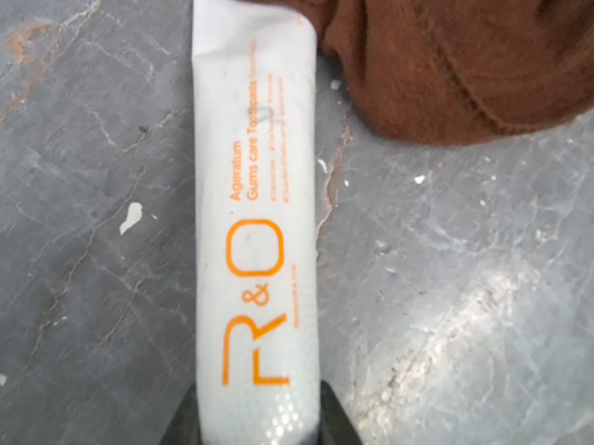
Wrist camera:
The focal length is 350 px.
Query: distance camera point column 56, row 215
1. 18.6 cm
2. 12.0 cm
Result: 2.
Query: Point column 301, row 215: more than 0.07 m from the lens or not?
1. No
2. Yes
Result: 2.
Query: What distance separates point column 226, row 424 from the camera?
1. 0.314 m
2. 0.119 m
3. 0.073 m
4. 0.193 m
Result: 3.
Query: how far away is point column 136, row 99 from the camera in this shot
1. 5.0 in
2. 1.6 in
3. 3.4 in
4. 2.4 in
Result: 1.
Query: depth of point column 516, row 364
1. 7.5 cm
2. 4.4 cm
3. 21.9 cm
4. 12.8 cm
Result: 4.
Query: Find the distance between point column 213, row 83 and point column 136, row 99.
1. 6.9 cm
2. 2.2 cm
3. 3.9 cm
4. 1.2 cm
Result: 3.
